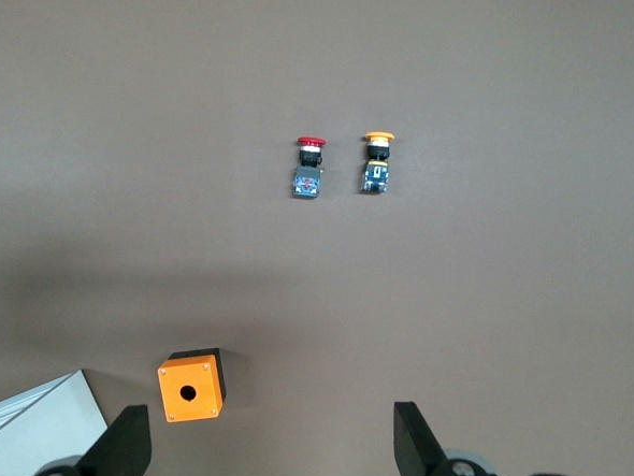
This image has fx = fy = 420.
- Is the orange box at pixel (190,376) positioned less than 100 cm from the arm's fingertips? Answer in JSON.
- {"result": true}
